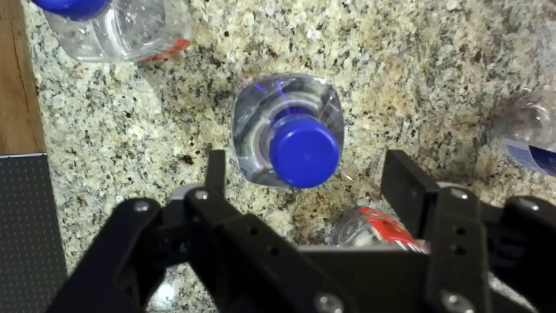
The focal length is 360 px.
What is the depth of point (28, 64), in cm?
115.2
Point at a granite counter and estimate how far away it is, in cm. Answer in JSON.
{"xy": [199, 119], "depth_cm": 33.5}
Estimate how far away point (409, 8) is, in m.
0.32
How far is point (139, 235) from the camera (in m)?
0.10
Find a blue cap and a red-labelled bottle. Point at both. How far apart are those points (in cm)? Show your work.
Blue cap: at (303, 152), depth ~ 15.3 cm
Red-labelled bottle: at (382, 226), depth ~ 30.0 cm
Gap across the image ~ 11.4 cm
Depth gap = 30.0 - 15.3 = 14.7 cm
Straight-line distance = sqrt(gap across the image**2 + depth gap**2) = sqrt(11.4**2 + 14.7**2) = 18.6 cm
